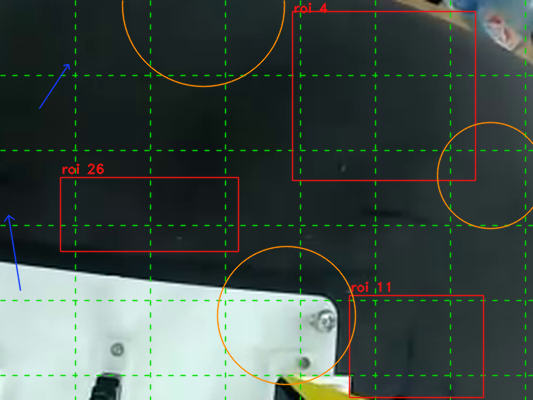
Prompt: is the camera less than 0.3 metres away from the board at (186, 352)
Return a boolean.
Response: True

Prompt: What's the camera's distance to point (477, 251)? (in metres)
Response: 0.221

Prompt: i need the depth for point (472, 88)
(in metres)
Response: 0.273

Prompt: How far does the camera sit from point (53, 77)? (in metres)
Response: 0.186

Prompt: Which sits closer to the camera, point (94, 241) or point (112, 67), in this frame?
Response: point (94, 241)

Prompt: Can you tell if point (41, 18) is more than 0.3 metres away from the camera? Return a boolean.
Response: False

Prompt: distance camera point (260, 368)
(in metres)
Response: 0.160

